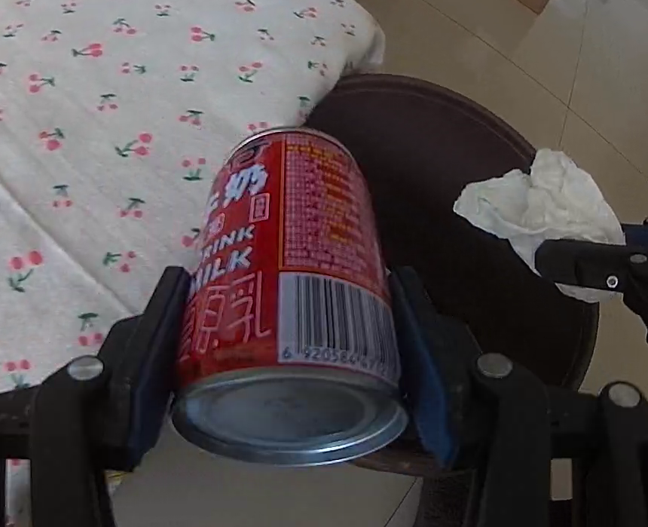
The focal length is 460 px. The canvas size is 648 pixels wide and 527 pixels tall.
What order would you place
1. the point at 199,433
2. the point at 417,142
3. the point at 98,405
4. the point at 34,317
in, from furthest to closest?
the point at 417,142 > the point at 34,317 > the point at 199,433 > the point at 98,405

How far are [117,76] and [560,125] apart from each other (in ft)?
2.884

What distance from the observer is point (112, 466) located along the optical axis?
0.230 ft

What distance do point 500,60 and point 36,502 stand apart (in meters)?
1.009

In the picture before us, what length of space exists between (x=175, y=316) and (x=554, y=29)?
1.296 metres

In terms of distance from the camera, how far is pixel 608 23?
122.0 centimetres

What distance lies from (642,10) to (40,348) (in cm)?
234.4

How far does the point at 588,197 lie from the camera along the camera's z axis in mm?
171

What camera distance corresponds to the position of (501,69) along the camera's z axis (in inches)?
33.12

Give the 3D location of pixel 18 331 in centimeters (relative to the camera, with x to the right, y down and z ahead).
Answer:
(-11.1, 3.1, 14.4)

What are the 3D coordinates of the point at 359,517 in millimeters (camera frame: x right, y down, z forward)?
(44, 285, 458)

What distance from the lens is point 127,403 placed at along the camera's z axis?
73mm

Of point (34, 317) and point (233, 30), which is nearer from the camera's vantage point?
point (34, 317)

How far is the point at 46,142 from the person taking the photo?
17.8cm

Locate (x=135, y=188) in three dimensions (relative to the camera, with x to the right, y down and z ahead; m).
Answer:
(-0.080, -0.030, 0.184)

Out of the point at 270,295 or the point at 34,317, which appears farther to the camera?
the point at 34,317

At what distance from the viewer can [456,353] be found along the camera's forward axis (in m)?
0.088

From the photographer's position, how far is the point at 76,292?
15.8 centimetres

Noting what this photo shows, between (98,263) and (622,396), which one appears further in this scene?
(98,263)

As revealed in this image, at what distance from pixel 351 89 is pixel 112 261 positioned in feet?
0.640

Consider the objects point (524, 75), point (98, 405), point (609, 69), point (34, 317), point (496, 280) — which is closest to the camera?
point (98, 405)

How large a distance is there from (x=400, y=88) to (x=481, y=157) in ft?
0.286

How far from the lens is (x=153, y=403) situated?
3.25 inches
